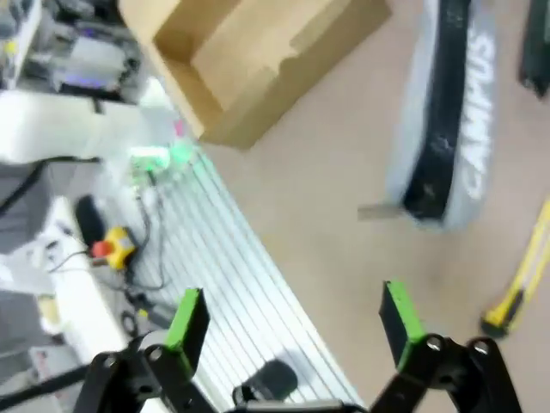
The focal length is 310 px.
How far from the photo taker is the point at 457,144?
19.5 cm

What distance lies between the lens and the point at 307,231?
349 millimetres

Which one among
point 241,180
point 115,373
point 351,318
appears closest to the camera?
point 115,373

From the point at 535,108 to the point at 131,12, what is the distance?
54.0 centimetres

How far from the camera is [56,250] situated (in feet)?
2.511

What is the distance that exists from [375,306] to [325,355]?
24.2 centimetres

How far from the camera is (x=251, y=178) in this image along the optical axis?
0.384 meters

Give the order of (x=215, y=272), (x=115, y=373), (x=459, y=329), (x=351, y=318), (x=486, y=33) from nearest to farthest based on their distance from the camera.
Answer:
1. (x=115, y=373)
2. (x=486, y=33)
3. (x=459, y=329)
4. (x=351, y=318)
5. (x=215, y=272)

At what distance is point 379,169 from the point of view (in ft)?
0.998

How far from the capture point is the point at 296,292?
0.362m

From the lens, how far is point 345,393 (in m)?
0.485

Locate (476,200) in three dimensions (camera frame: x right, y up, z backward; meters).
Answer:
(0.182, 0.011, -0.243)

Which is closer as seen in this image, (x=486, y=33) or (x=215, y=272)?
(x=486, y=33)

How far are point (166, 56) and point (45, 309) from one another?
97.0 cm

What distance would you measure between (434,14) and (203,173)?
50.3 cm

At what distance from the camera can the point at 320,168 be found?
0.337 meters

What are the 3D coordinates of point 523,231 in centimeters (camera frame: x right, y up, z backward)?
(23.7, -1.7, -23.2)

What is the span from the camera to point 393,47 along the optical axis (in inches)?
11.17

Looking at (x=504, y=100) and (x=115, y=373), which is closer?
(x=115, y=373)

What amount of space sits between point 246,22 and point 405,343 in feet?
1.382

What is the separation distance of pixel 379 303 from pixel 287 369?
1.014 feet

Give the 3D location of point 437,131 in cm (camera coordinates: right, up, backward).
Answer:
(11.3, 5.7, -19.3)

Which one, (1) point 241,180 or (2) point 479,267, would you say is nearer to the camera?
(2) point 479,267
